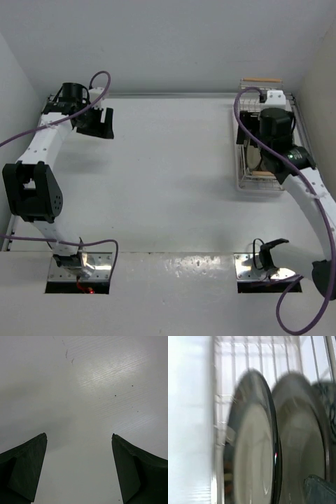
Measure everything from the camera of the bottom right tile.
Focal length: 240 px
The spot at pixel (308, 408) is it farther from camera than the spot at pixel (206, 381)? No
how far away is the dish rack located at (257, 341) from the camera in this shot 0.501 m
Please report the distance between the lens and the spot at pixel (174, 364). 0.475 m
The spot at pixel (308, 408) and the dish rack located at (257, 341): distance? 0.309 m
For the spot at pixel (215, 336) and the spot at pixel (205, 452), whose distance to the camera is larger? The spot at pixel (215, 336)
